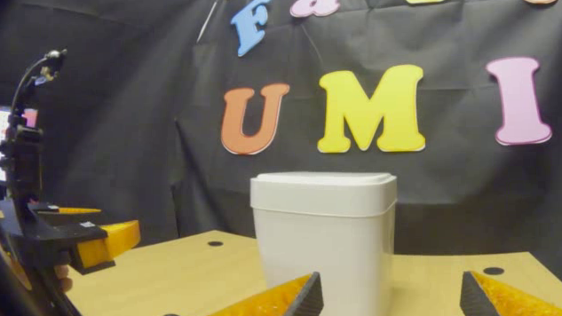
depth of the bin @ x=323, y=251
Tell me briefly.
35.3 cm.

How far would I have to move to get from the point at x=360, y=55 to the bin @ x=323, y=251 in a straight line? Tell me briefly.
Roughly 75.8 cm in a straight line.

Say the depth of the point at x=327, y=100. Tell me briefly.
About 91.8 cm from the camera.

What's the z-distance of the point at x=447, y=209 from the camera? Tell me briefly.
About 66.3 cm.

For this image, is the point at x=470, y=156 less than 33 cm away from the camera?
no

Which of the point at x=429, y=284 and the point at x=360, y=55 is at the front, depth-wise? Answer in a sentence.
Pretty sure it's the point at x=429, y=284.

